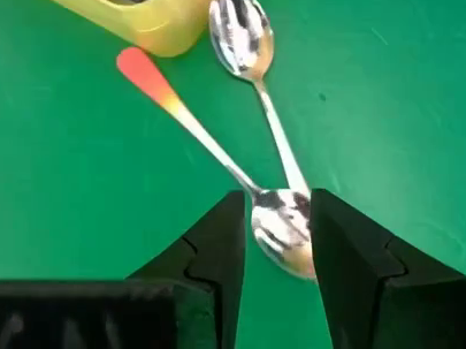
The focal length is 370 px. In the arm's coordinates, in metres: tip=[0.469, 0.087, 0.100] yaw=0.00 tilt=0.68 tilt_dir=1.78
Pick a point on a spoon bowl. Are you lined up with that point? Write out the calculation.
Spoon bowl: at (282, 227)
Going straight down, the gripper lands at: (284, 228)
Error right in the picture ~ -0.001 m
Error up in the picture ~ 0.000 m
Picture right, in the arm's axes = (cos(yaw), sin(yaw)) = (cos(0.00), sin(0.00)) = (1.000, 0.000)
Picture up, in the arm's axes = (-sin(yaw), cos(yaw)) = (0.000, 1.000)
Move = error right * picture right + error up * picture up = -0.001 * (1.000, 0.000) + 0.000 * (0.000, 1.000) = (-0.001, 0.000) m
New position = tip + move = (0.469, 0.087) + (-0.001, 0.000) = (0.468, 0.087) m
Length of the move = sqrt((-0.001)**2 + 0.000**2) = 0.001 m
Lined up (within 0.02 m)? 0.001 < 0.02, so yes
